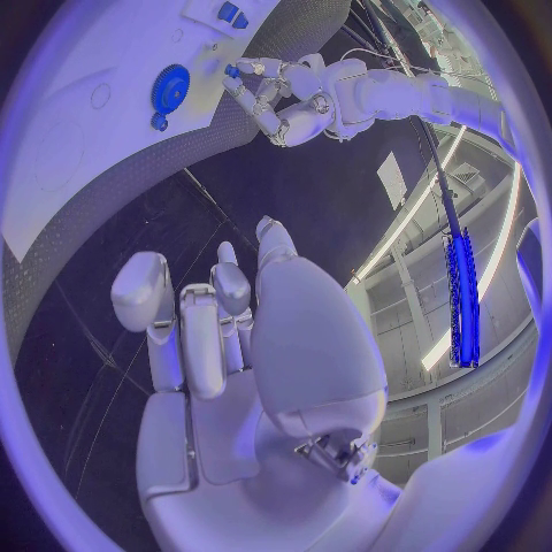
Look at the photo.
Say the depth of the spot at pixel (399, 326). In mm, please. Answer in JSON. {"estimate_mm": 2056}
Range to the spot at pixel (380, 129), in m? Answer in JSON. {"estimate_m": 0.694}
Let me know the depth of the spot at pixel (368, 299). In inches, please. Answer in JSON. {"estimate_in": 107.2}
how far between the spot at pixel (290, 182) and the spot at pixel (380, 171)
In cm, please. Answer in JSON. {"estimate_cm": 63.9}
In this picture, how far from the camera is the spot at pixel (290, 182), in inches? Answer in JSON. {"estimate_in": 34.0}
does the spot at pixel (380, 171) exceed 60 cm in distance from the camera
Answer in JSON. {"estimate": true}
